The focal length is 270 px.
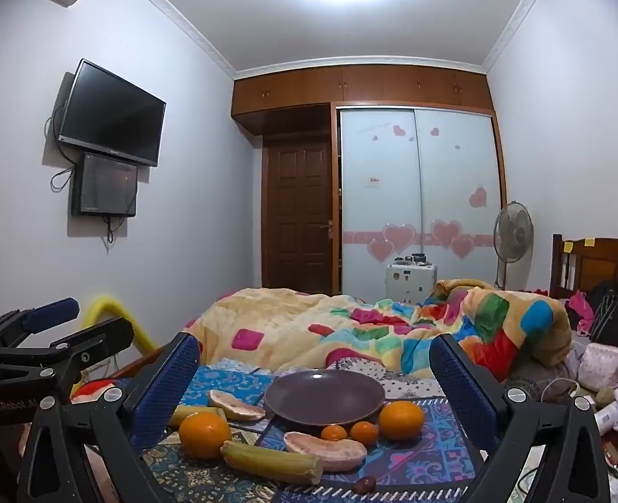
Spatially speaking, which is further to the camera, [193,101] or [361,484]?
[193,101]

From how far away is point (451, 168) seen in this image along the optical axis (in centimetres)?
204.9

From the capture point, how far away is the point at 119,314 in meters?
1.18

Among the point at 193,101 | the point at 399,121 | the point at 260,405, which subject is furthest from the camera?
the point at 399,121

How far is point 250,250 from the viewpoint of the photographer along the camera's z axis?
3.06 metres

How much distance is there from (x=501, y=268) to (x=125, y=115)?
275.4cm

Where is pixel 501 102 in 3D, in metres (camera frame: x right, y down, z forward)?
(1.698, -1.345, 1.724)

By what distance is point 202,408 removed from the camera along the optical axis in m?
0.33

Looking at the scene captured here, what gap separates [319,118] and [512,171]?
1905 mm

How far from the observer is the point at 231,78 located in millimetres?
2349

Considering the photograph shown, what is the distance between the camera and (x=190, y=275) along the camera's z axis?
1941 mm

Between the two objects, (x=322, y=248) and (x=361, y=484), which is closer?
(x=361, y=484)

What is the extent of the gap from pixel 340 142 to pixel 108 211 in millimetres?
1888

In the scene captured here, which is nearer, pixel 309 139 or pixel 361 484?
pixel 361 484

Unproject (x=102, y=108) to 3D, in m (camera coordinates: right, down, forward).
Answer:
(-1.013, -0.711, 0.920)

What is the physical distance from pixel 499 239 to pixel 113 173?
2317 mm

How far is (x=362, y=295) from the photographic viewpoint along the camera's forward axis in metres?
2.27

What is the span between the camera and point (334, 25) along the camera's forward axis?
166.2 centimetres

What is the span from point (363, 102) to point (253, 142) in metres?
1.44

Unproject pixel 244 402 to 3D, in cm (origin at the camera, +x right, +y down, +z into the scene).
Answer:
(-10.9, 25.3, 40.5)

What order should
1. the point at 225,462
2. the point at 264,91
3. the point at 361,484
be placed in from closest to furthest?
the point at 361,484 → the point at 225,462 → the point at 264,91

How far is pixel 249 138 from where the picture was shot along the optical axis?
2.93 metres

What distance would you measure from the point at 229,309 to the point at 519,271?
2.04 m
